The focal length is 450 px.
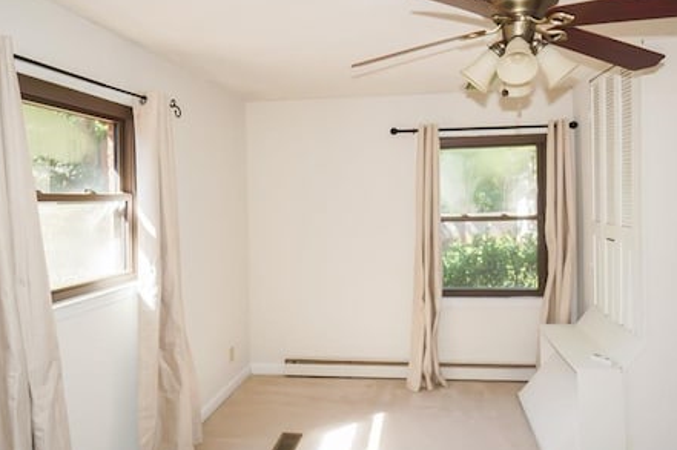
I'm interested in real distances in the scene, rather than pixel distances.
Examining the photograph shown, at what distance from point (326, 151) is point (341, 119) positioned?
325 millimetres

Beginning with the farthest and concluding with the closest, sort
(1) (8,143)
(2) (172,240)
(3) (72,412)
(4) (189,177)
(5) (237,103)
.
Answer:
(5) (237,103) > (4) (189,177) > (2) (172,240) > (3) (72,412) > (1) (8,143)

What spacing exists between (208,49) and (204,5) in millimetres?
684

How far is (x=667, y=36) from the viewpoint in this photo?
2.34m

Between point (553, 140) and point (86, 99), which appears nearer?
point (86, 99)

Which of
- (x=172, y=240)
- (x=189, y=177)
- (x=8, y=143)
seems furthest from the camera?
(x=189, y=177)

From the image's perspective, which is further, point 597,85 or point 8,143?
point 597,85

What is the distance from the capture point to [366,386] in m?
3.96

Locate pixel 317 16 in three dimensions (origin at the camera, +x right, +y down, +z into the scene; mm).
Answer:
(-98, -1033, 2231)

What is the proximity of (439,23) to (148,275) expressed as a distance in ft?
6.89

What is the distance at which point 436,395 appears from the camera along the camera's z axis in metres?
3.68

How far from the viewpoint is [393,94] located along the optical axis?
13.0 feet

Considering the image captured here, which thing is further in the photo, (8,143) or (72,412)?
(72,412)

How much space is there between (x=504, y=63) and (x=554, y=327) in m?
2.58

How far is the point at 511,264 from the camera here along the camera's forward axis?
154 inches

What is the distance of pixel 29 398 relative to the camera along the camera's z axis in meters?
1.90

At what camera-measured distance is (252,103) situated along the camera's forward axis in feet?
14.1

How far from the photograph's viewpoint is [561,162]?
3.51 metres

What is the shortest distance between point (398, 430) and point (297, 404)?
35.3 inches

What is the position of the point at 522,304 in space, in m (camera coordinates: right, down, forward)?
(1.61, 0.69, 3.82)

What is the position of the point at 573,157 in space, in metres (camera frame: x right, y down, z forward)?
(1.96, -0.56, 3.57)

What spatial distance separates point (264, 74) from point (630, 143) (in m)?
2.50

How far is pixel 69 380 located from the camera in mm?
2312
